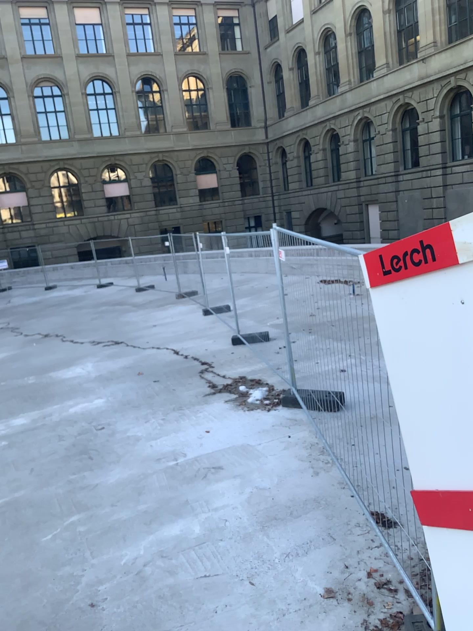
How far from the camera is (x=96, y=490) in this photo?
4.49 meters

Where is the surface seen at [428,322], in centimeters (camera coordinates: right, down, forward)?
(73, 5, 198)

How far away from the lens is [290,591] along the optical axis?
125 inches

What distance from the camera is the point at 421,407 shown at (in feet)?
6.72

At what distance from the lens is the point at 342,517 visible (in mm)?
3793

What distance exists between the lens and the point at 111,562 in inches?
141

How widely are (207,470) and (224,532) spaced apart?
868mm

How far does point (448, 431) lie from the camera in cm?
198

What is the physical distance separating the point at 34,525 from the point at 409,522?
111 inches

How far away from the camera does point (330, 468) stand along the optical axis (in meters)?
4.45

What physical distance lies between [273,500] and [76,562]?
1.48 meters

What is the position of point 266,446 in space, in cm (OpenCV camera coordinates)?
(28, 128, 489)

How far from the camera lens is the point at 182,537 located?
12.3 ft

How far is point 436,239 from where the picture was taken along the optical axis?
187 centimetres

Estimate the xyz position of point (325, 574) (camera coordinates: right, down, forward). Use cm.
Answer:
(56, 165, 327)
